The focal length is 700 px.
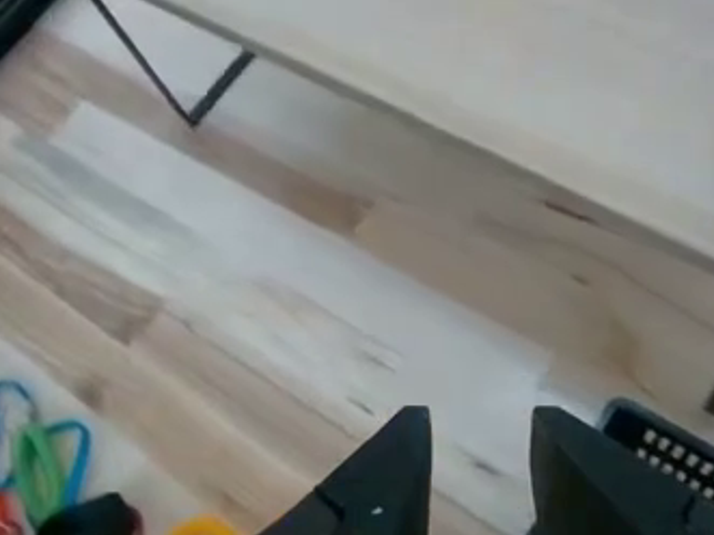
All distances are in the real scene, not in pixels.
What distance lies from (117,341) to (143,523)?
4.70 inches

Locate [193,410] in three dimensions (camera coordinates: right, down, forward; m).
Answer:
(-0.098, 0.087, 0.425)

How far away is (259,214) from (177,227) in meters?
0.060

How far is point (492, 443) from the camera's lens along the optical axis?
364mm

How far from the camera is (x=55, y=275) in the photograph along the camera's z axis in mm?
503

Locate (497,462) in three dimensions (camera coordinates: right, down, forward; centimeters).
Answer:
(7.4, 10.3, 35.8)

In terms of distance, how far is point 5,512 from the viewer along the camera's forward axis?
42.8 cm

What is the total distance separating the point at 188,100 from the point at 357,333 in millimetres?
236

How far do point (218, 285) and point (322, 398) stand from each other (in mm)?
108

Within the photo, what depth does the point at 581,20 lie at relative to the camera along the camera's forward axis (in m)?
0.281

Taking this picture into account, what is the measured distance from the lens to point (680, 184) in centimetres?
23.8

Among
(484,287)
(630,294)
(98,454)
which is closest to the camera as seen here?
(630,294)

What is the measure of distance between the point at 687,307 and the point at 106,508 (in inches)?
13.41

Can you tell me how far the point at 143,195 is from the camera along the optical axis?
1.677 feet

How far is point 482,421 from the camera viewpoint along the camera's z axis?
370 millimetres

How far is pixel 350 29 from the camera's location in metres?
0.315

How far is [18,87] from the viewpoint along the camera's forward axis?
601mm

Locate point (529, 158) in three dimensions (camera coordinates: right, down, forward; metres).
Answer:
(0.065, -0.040, 0.260)

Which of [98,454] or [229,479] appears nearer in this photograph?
[229,479]

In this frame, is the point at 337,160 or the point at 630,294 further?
the point at 337,160

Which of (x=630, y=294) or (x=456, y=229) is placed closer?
(x=630, y=294)

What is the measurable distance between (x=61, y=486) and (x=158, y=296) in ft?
0.424

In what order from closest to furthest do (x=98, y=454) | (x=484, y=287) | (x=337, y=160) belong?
(x=484, y=287) < (x=98, y=454) < (x=337, y=160)
